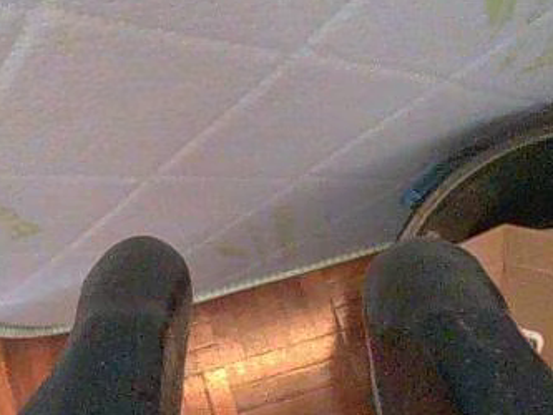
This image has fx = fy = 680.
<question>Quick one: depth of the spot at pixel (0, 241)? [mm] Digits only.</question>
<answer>370</answer>
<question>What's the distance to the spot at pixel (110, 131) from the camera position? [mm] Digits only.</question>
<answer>288</answer>
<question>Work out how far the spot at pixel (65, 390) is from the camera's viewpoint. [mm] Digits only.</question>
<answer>64</answer>
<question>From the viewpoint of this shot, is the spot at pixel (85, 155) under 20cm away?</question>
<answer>No</answer>
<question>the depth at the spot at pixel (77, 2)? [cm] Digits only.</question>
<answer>21.0</answer>
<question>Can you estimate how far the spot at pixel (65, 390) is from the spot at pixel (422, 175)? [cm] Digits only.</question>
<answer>41.8</answer>
